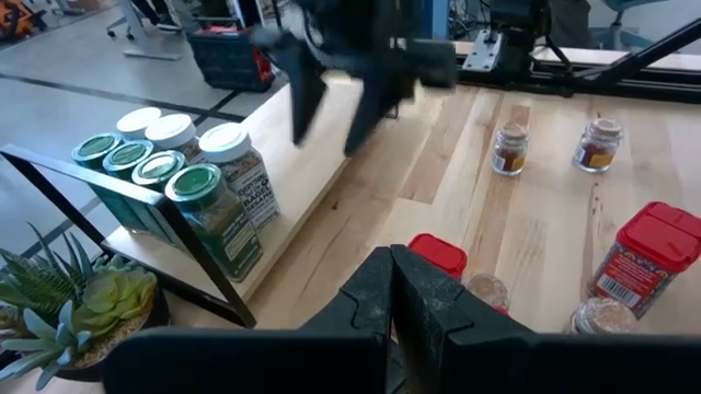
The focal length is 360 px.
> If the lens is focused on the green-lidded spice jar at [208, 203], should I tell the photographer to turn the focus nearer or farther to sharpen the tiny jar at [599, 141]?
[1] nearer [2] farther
2
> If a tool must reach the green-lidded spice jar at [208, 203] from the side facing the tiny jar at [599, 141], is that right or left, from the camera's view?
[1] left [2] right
2
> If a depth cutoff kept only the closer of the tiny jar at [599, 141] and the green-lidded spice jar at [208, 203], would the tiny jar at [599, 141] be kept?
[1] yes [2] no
2
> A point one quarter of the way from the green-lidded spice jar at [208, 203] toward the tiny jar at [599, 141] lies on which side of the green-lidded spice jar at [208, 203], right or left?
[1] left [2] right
2
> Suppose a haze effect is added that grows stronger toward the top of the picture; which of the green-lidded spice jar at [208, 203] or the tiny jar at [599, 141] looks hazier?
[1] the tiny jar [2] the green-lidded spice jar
1
